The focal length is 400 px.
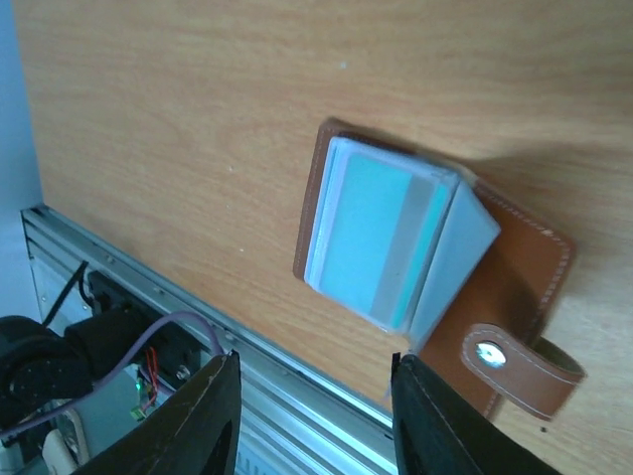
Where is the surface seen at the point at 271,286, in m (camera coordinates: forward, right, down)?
(0.291, -0.033, 0.036)

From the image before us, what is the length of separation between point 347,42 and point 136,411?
1.301 ft

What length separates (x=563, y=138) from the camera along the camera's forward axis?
6.31 inches

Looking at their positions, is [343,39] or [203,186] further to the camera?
[203,186]

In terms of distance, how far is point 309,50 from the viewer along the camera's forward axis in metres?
0.221

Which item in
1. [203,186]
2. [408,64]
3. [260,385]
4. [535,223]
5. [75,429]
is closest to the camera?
[535,223]

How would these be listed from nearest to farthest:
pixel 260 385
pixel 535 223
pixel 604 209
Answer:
pixel 535 223
pixel 604 209
pixel 260 385

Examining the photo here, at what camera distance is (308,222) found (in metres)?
0.243

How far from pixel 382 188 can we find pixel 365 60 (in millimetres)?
67

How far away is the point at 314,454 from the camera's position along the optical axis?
30.9 centimetres

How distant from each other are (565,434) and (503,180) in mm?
127

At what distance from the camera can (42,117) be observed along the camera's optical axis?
45.9cm

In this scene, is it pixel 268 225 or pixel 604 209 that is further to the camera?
pixel 268 225

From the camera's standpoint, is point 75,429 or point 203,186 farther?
point 75,429

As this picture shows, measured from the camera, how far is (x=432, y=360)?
6.46 inches

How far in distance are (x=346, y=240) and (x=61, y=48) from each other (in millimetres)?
372

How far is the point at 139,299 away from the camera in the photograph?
415mm

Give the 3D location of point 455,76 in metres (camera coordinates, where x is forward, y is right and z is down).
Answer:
(0.179, 0.063, -0.073)

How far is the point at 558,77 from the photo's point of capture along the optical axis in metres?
0.156

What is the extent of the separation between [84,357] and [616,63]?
414 millimetres

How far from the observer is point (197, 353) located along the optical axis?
0.370 metres

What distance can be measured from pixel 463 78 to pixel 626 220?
0.290 ft

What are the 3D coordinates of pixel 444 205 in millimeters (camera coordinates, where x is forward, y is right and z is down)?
(186, 60, -15)
